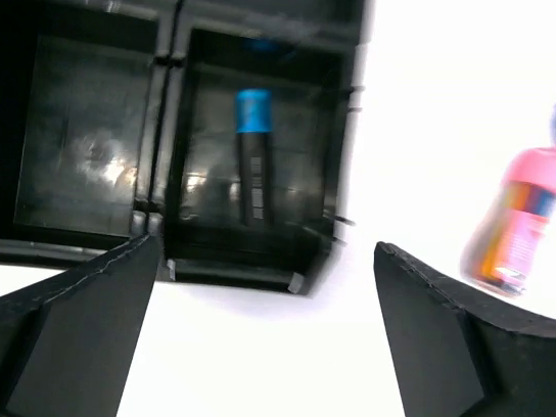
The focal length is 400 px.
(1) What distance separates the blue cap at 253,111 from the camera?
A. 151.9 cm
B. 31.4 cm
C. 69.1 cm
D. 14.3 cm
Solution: B
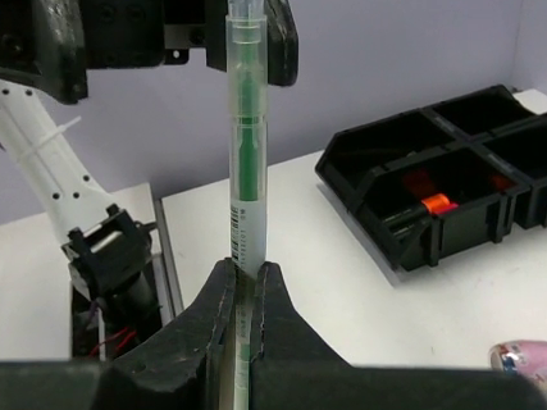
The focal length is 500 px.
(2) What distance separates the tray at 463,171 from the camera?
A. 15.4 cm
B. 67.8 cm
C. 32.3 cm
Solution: B
